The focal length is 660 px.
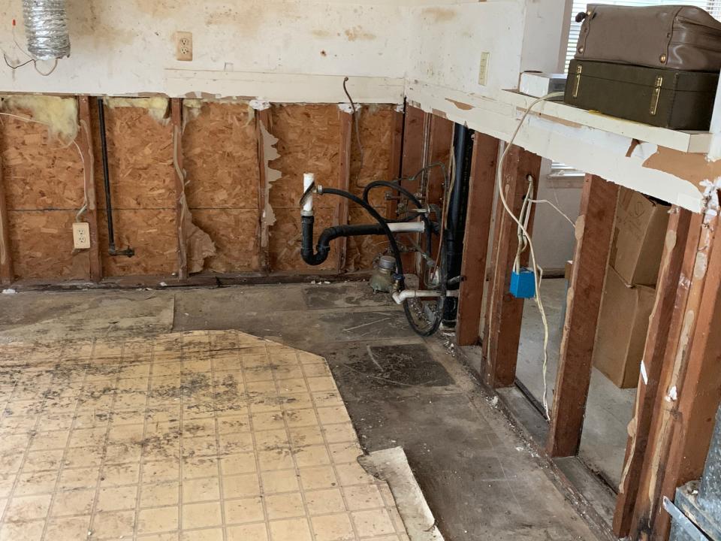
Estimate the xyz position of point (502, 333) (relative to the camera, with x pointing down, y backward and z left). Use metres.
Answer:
(0.28, -2.89, -0.62)

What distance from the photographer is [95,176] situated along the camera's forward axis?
3824 millimetres

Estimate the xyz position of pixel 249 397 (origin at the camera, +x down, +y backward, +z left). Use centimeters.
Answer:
(54, -281, 47)

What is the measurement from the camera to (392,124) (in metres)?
4.10

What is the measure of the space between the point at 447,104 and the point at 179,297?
189 centimetres

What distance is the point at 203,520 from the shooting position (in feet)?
6.80

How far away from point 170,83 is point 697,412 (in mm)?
3149

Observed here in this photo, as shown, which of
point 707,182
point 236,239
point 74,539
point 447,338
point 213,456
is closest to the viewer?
point 707,182

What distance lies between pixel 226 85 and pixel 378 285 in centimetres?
148

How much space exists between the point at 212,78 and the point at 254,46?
0.31m

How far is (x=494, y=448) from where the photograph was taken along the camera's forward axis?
2574mm

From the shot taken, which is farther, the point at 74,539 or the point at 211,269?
the point at 211,269

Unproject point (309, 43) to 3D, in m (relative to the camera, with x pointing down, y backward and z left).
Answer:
(-1.32, -3.85, 0.30)

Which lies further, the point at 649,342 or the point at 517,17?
the point at 517,17

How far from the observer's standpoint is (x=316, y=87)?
12.9ft

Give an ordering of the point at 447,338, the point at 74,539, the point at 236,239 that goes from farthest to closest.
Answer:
the point at 236,239 > the point at 447,338 > the point at 74,539

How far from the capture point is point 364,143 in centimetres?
411

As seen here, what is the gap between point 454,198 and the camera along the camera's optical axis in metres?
3.36

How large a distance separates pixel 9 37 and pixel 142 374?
1983mm

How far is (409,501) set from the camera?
2215mm

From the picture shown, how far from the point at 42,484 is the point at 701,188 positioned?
219 cm

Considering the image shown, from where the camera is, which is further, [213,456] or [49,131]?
[49,131]

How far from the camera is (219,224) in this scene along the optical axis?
408cm
